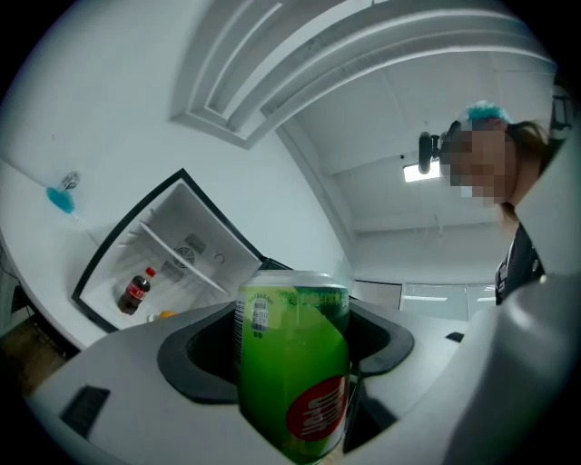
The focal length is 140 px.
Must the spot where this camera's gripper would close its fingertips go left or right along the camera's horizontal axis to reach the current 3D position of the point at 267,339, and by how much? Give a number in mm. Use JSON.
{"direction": "left", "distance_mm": 20}

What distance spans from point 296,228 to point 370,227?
75.33 inches

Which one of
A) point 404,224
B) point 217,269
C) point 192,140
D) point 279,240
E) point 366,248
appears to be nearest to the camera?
point 217,269

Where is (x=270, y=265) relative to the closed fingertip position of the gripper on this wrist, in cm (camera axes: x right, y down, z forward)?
(-7.1, 5.4, 33.9)

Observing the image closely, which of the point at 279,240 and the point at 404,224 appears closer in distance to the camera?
the point at 279,240

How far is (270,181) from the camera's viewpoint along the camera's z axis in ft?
3.886

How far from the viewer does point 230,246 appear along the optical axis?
0.500 metres

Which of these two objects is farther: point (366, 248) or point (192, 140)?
point (366, 248)

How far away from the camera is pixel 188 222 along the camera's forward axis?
478mm

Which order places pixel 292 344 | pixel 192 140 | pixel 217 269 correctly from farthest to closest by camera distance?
pixel 192 140 > pixel 217 269 > pixel 292 344

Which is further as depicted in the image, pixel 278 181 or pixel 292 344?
pixel 278 181

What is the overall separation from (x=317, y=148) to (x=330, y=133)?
1.063 ft

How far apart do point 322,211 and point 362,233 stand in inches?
63.36

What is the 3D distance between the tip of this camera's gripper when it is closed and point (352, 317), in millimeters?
46

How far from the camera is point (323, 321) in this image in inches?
2.59

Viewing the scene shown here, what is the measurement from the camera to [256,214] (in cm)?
104.3

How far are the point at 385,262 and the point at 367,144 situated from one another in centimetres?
200.4

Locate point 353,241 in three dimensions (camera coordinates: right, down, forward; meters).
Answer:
(1.369, 0.163, 2.790)

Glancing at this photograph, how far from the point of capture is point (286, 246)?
1245 millimetres

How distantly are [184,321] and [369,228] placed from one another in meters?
2.974

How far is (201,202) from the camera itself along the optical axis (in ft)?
1.126

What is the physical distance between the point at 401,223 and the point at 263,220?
248.9 centimetres

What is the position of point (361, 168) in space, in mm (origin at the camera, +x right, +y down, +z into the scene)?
(1137, -1034, 1910)

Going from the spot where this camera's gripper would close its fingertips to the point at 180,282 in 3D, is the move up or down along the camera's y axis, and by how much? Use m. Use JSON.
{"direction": "down", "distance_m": 0.143}

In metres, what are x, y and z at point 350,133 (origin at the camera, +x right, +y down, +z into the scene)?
(0.826, -1.355, 1.531)

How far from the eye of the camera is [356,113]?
1297 millimetres

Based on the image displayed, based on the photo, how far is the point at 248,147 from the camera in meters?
1.048
